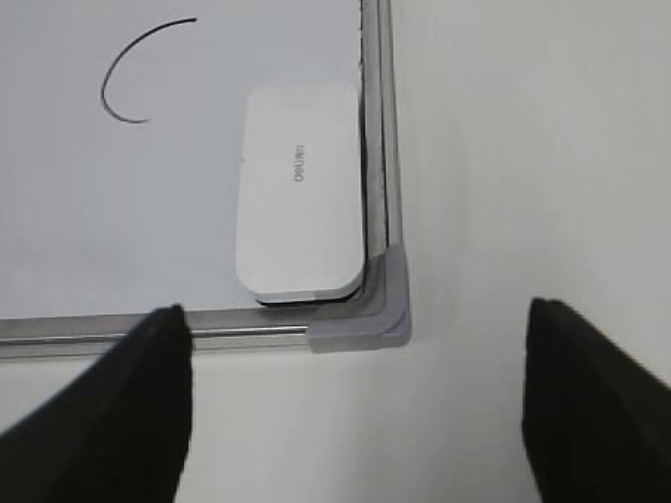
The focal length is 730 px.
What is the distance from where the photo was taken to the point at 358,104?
39.4 cm

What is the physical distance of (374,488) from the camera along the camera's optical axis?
1.038 feet

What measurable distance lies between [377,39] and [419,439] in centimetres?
24.4

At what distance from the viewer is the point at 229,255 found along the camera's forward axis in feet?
1.24

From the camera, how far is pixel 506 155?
0.40 meters

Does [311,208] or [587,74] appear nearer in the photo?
[311,208]

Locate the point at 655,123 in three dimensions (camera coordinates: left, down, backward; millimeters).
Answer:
(-177, -70, -395)

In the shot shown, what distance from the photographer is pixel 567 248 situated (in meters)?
0.36

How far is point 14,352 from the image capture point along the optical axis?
364mm

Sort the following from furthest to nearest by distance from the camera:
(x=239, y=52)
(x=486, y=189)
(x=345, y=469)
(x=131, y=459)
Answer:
(x=239, y=52)
(x=486, y=189)
(x=345, y=469)
(x=131, y=459)

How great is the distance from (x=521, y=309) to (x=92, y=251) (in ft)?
0.73

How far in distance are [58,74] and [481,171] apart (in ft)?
0.89

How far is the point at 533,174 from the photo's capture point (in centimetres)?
38.7

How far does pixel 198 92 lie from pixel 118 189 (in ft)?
0.26

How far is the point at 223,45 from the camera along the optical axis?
460mm

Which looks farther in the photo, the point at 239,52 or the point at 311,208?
the point at 239,52

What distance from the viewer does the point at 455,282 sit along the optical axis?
1.181 ft

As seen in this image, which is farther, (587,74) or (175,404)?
(587,74)

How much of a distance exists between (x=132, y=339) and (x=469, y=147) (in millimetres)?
321

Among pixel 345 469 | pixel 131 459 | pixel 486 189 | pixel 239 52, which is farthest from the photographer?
pixel 239 52

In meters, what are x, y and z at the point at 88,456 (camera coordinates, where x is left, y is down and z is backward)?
(0.026, 0.022, -0.081)

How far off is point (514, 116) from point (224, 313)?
0.20 meters

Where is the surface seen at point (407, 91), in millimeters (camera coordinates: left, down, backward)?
(-43, -96, -428)
